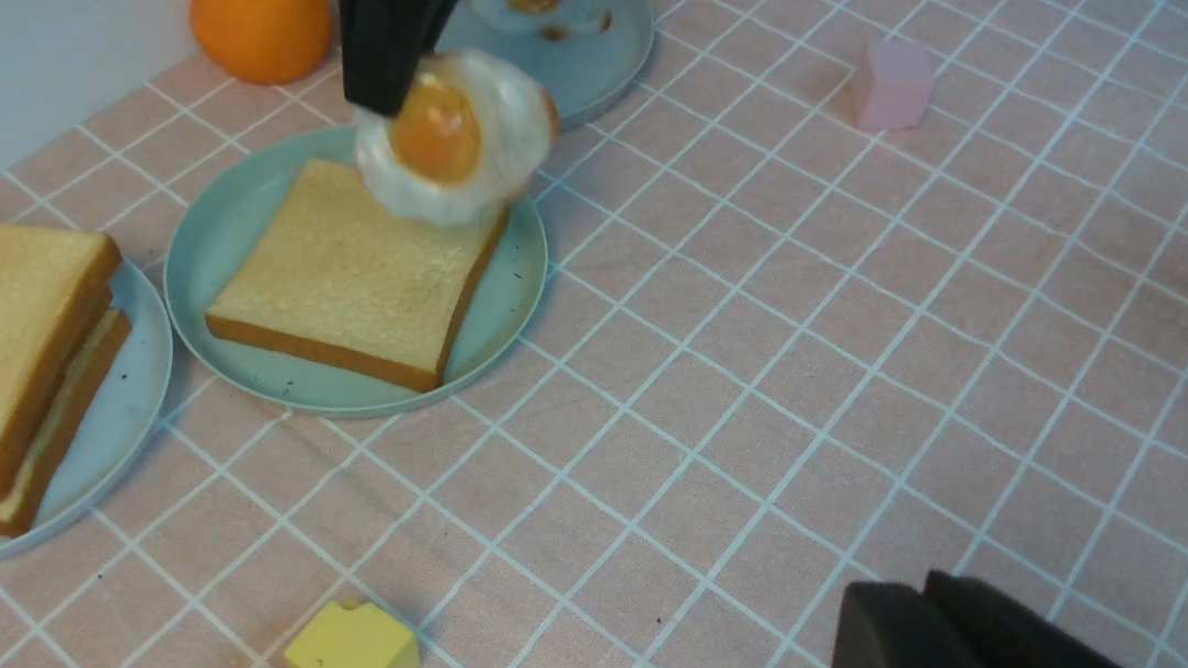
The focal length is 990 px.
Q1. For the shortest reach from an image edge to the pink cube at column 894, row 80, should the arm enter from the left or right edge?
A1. right

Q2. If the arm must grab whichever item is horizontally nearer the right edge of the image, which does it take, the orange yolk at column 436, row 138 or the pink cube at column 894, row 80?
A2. the pink cube

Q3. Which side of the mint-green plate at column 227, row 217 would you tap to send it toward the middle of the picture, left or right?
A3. left

